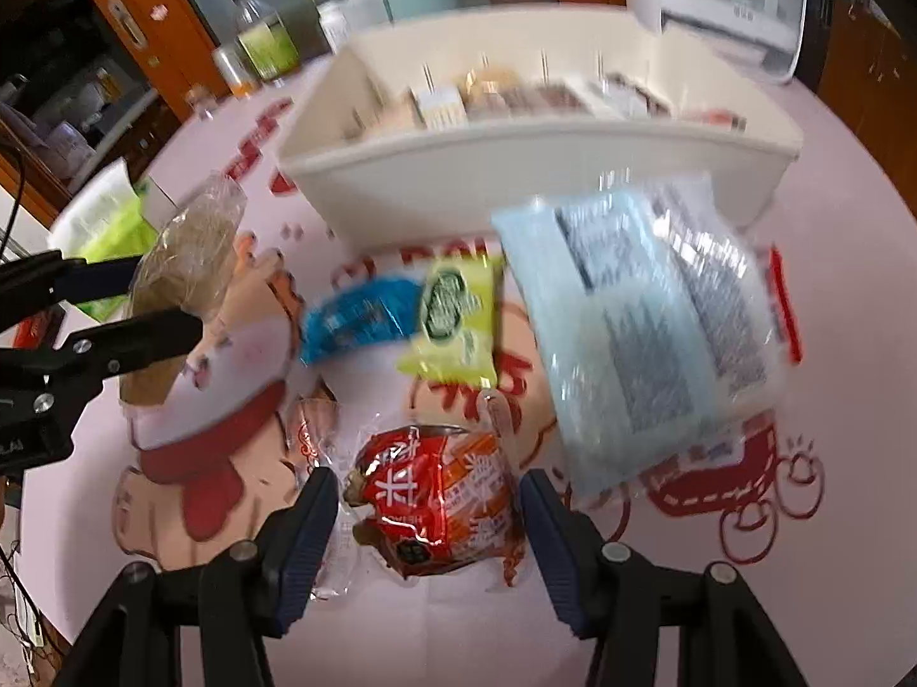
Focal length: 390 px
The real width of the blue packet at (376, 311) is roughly 3.4 cm.
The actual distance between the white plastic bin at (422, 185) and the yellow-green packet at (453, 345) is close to 8.6 cm.
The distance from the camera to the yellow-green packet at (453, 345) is 18.7 cm.
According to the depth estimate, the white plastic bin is 18.5 cm from the camera.
